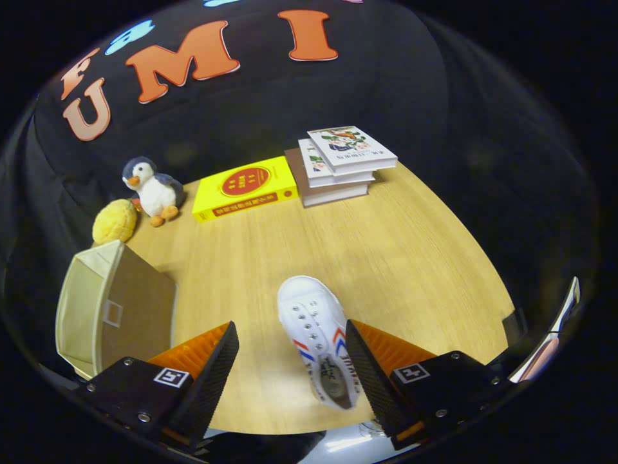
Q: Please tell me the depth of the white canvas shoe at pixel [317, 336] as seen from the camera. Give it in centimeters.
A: About 23.2 cm from the camera.
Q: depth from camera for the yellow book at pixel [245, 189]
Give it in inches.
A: Its depth is about 19.7 in.
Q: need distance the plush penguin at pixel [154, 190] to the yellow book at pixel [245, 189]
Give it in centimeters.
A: Looks like 26.6 cm.
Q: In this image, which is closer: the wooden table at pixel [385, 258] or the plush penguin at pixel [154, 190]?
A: Going with the wooden table.
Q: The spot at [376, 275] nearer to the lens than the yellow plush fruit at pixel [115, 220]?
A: Yes.
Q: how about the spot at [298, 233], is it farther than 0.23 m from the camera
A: Yes.
